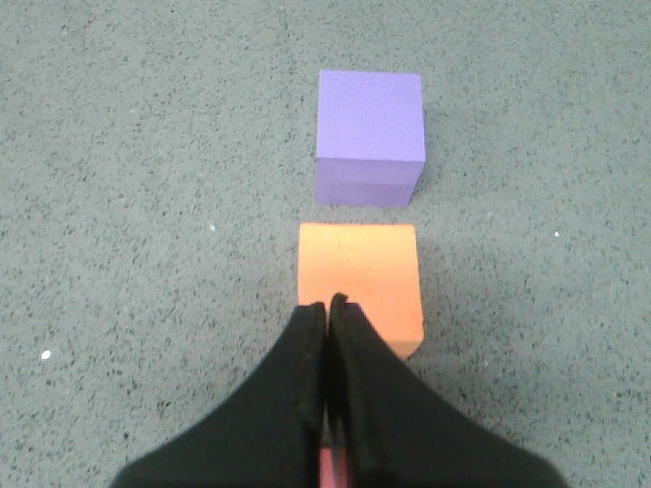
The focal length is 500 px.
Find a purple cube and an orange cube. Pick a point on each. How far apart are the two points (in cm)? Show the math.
Purple cube: pixel (371, 121), depth ≈ 28.5 cm
Orange cube: pixel (367, 263), depth ≈ 25.0 cm
Gap in the image plane ≈ 7.9 cm
Depth gap = 28.5 - 25.0 = 3.5 cm
Straight-line distance = √(gap in the image plane² + depth gap²) = √(7.9² + 3.5²) = 8.6 cm
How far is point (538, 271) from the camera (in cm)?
31.4
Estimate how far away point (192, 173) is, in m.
0.34
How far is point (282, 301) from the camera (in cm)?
30.3
